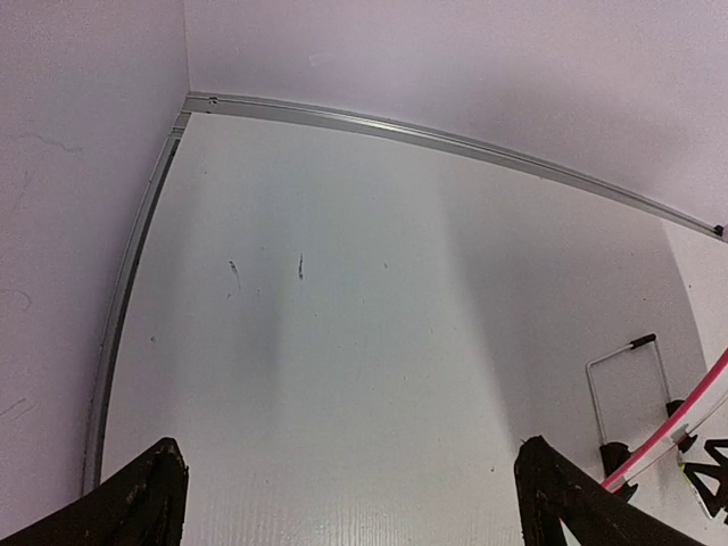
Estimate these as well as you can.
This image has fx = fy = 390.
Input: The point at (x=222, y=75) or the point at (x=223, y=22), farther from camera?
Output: the point at (x=222, y=75)
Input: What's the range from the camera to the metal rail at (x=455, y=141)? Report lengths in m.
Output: about 0.497 m
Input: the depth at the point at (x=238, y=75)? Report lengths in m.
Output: about 0.435 m
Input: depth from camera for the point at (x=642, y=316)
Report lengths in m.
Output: about 0.436 m
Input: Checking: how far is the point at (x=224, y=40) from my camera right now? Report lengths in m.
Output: about 0.390 m
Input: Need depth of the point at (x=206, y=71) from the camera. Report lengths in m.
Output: about 0.424 m
